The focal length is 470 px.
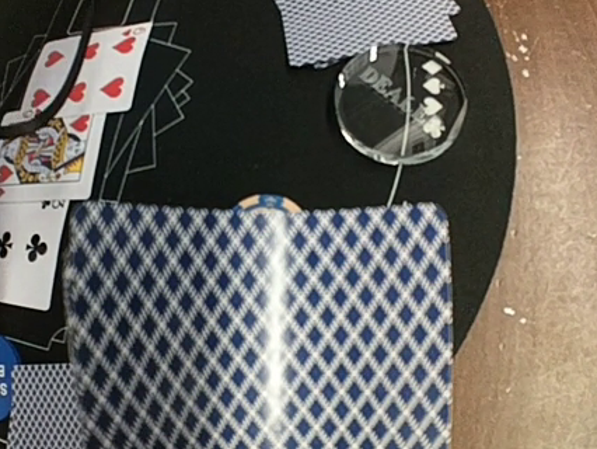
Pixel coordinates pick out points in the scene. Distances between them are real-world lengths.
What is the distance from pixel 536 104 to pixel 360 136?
88 mm

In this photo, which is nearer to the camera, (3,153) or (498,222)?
(498,222)

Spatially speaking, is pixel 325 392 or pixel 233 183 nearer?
pixel 325 392

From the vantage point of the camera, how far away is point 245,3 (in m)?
0.243

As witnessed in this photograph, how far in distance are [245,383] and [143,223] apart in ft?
0.083

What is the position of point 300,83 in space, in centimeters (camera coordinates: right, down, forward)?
(0.1, -6.8, 22.1)

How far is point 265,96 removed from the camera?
0.731 feet

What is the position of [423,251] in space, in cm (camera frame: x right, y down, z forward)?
(1.9, 0.4, 6.9)

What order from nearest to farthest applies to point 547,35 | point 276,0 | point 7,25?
point 547,35 → point 276,0 → point 7,25

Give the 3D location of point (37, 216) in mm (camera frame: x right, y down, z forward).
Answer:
(-141, -3, 228)

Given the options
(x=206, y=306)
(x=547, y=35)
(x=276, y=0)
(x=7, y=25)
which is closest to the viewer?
(x=206, y=306)

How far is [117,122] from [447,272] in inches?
8.40

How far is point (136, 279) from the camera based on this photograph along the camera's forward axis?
0.059 metres

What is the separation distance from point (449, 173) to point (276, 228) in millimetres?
150

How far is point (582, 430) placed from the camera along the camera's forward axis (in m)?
0.158

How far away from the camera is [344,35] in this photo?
22.2cm

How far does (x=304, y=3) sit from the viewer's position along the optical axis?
0.234 meters

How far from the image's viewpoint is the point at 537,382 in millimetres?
168

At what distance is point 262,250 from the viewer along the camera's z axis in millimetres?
64

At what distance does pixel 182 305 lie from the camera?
2.38 inches

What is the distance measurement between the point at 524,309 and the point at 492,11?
0.499 ft

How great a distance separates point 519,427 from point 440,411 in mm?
128

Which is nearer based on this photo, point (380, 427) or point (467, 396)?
point (380, 427)
